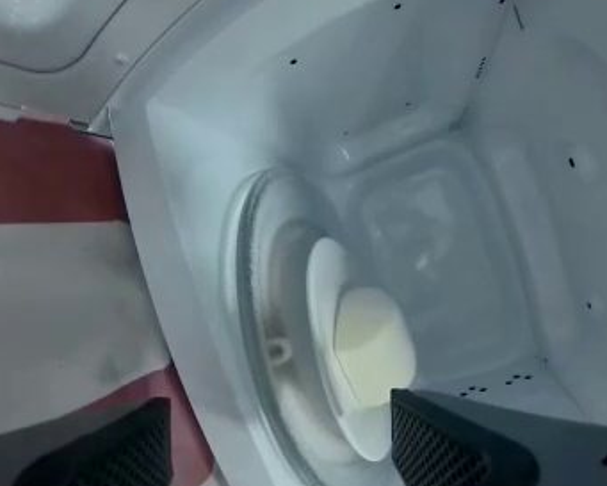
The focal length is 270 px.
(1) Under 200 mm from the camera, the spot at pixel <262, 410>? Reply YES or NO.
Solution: YES.
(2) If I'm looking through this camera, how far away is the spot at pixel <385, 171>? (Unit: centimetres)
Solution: Approximately 30.6 cm.
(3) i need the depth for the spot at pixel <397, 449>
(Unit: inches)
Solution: Approximately 3.0 in.
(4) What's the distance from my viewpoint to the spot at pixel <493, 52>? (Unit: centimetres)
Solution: Approximately 13.9 cm.
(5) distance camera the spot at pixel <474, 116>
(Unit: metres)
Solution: Approximately 0.231 m.
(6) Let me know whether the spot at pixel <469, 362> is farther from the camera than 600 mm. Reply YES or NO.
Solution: NO.
